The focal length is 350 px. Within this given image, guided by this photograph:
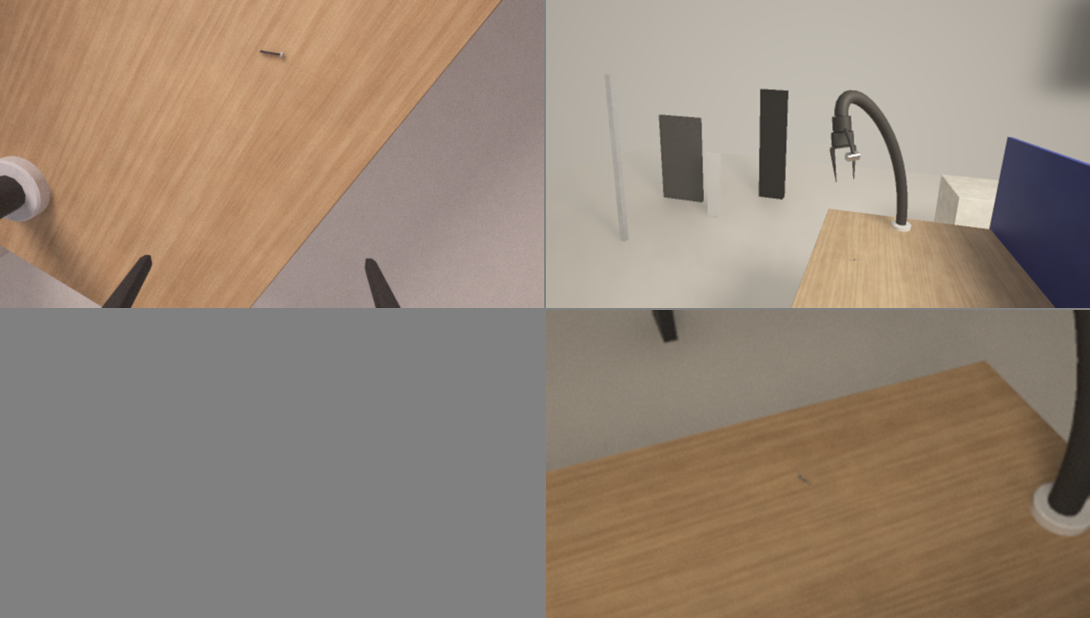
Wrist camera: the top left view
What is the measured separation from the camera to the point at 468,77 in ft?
3.666

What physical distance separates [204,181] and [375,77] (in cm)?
24.0

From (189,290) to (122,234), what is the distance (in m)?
0.124

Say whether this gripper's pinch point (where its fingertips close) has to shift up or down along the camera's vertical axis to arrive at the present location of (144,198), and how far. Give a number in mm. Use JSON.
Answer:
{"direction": "down", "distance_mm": 25}

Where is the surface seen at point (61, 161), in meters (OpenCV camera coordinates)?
(-0.281, 0.011, 0.462)

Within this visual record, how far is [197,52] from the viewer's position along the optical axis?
39.4 cm

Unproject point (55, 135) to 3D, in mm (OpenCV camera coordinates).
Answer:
(-282, -23, 451)

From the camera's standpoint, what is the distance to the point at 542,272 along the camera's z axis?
1.286m

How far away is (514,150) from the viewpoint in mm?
1167

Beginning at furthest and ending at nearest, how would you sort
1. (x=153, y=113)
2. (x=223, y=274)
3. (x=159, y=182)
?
1. (x=223, y=274)
2. (x=159, y=182)
3. (x=153, y=113)

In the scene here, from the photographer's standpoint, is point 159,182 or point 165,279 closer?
point 159,182

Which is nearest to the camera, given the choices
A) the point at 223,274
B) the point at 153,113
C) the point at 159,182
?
the point at 153,113

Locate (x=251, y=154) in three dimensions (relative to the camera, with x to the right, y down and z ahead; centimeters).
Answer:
(-2.5, 0.1, 42.3)

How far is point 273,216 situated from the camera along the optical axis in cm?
44.5

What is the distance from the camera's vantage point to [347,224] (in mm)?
1330

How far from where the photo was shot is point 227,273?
18.93 inches

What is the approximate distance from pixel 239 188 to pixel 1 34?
343mm

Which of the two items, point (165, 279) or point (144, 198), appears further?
point (165, 279)

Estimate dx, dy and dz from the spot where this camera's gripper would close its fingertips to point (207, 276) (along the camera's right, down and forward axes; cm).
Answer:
(-8.7, 13.6, 37.4)

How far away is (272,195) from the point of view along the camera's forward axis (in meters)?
0.436

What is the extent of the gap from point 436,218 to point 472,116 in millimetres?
387

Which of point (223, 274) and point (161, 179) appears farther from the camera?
point (223, 274)

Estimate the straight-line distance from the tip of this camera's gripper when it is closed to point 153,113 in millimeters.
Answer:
351

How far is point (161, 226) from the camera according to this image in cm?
47.2

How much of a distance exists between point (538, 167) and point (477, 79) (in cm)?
37.8

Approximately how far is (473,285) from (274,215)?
1.259 m
